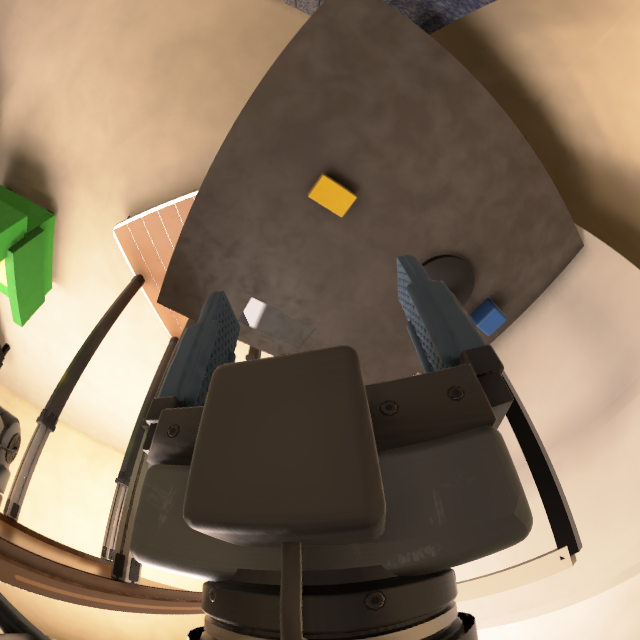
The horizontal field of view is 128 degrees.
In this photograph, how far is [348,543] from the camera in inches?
1.62

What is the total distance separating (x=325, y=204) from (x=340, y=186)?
32 millimetres

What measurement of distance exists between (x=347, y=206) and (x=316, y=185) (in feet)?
0.167

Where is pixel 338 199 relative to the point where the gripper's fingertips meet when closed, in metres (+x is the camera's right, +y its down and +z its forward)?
(0.029, -0.145, 0.199)

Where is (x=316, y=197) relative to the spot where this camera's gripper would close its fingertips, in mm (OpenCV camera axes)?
(-1, -146, 196)

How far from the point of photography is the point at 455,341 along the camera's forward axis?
91 millimetres

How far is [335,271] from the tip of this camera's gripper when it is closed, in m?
0.296

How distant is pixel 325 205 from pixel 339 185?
0.109 ft

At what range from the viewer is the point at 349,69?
26.0 centimetres

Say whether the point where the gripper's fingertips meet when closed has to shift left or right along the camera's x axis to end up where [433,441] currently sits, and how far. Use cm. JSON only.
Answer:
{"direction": "right", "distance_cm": 3.0}

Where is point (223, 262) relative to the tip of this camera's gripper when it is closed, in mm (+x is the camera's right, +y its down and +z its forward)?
(-147, -75, 267)

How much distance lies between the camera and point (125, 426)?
234.1 cm

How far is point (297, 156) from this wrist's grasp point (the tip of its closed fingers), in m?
0.267

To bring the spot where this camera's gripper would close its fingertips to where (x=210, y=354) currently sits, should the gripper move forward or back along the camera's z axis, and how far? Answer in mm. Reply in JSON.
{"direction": "back", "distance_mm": 34}

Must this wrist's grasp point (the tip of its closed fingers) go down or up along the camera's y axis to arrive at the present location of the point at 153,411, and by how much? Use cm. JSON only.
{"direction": "down", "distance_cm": 4.8}

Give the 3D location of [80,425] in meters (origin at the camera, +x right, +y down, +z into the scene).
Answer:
(-2.862, 1.261, 2.415)

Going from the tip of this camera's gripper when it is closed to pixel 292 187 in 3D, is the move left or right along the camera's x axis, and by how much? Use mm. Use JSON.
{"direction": "left", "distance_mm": 33}

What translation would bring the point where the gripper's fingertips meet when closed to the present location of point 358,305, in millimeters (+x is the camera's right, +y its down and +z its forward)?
(70, -10, 332)

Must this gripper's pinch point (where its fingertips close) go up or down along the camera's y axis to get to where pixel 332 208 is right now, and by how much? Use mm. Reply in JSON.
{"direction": "up", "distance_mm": 135}

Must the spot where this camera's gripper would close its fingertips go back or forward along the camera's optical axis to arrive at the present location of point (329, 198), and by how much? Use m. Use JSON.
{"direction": "forward", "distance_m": 0.198}
